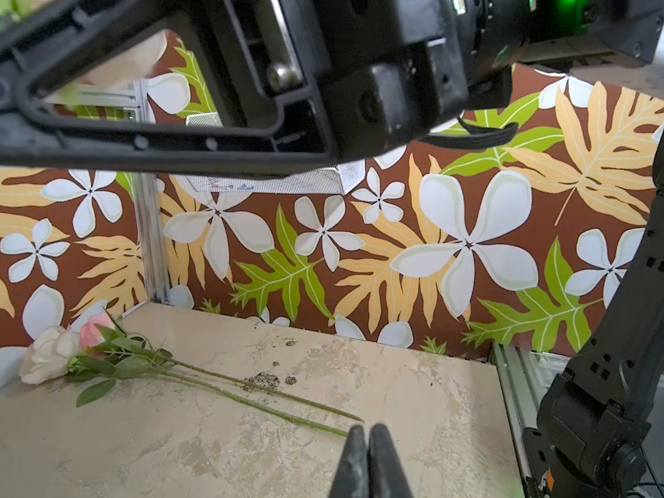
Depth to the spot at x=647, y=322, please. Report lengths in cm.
27.5 centimeters
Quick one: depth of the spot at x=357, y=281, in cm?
70.9 centimeters
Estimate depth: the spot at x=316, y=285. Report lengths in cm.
74.2 centimeters
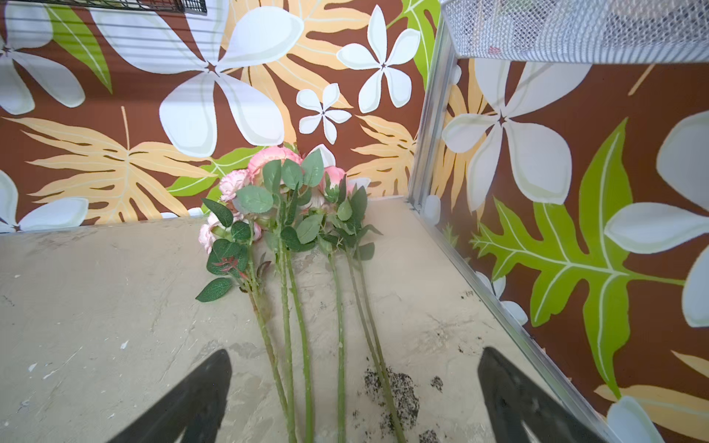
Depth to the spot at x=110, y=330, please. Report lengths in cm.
26.7 centimeters
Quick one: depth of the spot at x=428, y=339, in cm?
27.8 centimeters
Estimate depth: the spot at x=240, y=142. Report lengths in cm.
43.6 centimeters
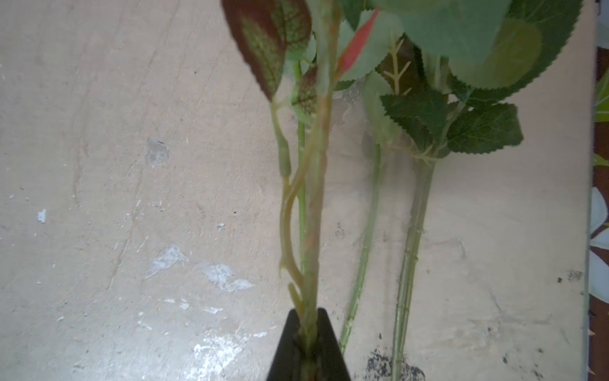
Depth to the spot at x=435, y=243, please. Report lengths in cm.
18.3 centimeters
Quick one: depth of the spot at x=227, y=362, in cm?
17.2 centimeters
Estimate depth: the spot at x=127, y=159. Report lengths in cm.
16.8 centimeters
